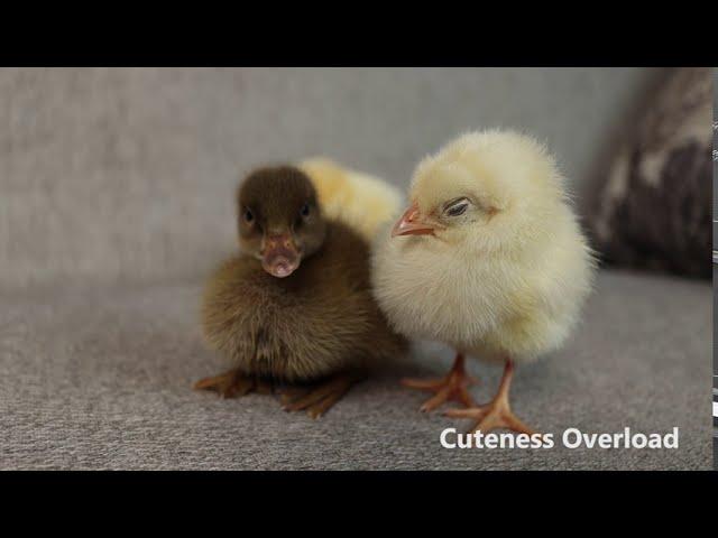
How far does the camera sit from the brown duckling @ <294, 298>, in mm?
around 411 millimetres
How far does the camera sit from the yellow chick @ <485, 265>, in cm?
around 38.0 centimetres
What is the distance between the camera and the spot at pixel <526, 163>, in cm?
around 38.9 centimetres
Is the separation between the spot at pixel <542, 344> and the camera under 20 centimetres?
no
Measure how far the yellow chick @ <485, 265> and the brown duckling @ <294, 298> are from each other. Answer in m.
around 0.072 metres
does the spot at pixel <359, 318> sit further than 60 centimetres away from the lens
no
